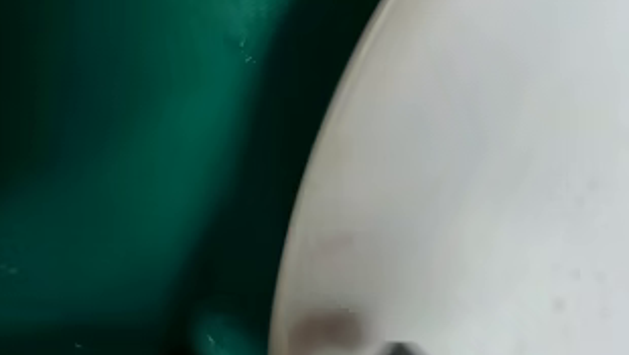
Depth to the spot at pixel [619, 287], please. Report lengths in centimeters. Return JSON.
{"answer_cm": 12.3}

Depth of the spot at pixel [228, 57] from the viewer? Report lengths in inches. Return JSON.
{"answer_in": 3.6}

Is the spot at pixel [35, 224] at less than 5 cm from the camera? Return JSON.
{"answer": false}

